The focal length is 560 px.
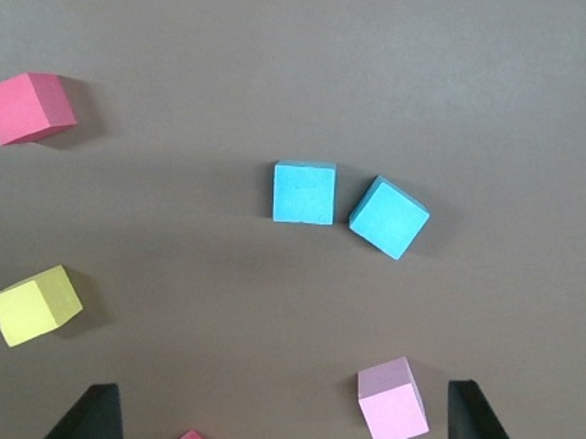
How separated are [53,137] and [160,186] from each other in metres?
0.133

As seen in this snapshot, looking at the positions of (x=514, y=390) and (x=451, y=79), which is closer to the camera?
(x=451, y=79)

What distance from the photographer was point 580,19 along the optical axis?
55.9 cm

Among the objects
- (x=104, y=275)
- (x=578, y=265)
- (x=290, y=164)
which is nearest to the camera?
(x=290, y=164)

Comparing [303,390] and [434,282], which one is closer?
[434,282]

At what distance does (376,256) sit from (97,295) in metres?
0.330

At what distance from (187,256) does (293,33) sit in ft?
0.911

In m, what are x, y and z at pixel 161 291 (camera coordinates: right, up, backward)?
(-0.152, -0.083, -0.663)

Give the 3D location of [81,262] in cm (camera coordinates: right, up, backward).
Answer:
(-24.6, -4.9, -66.5)

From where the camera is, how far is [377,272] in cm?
63.5

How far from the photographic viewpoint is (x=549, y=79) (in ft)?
1.883

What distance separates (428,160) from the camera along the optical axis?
1.981 ft

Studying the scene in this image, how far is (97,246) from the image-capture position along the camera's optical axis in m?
0.660

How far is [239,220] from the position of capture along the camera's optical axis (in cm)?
63.8

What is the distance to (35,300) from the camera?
2.008 ft

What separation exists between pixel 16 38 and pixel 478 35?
0.507 meters

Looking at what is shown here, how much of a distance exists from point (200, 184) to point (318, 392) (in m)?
0.280

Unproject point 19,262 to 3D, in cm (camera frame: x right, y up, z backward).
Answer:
(-32.0, -5.0, -67.2)

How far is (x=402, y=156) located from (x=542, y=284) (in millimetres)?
216

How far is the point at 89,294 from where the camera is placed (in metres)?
0.672

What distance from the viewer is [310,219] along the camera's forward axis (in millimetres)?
573

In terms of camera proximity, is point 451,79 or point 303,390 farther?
point 303,390

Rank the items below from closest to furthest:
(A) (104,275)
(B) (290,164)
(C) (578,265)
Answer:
(B) (290,164) < (C) (578,265) < (A) (104,275)
